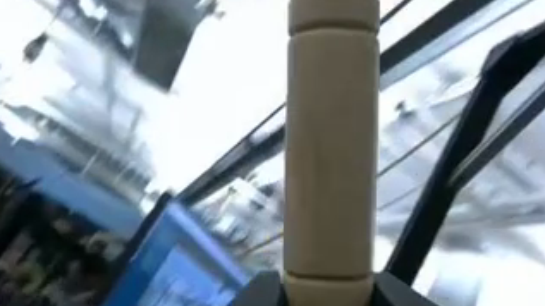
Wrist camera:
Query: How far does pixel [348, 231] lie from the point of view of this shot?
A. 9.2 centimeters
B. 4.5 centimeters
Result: A
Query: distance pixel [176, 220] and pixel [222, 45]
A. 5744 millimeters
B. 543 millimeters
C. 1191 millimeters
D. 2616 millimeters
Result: D
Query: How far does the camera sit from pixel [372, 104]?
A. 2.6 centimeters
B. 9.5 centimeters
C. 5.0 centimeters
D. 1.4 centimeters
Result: B
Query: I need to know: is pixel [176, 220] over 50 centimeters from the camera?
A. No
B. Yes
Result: B
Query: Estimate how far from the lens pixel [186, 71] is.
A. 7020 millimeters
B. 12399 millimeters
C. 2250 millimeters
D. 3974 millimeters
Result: D
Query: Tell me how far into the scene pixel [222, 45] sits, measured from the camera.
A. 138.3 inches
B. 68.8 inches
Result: A
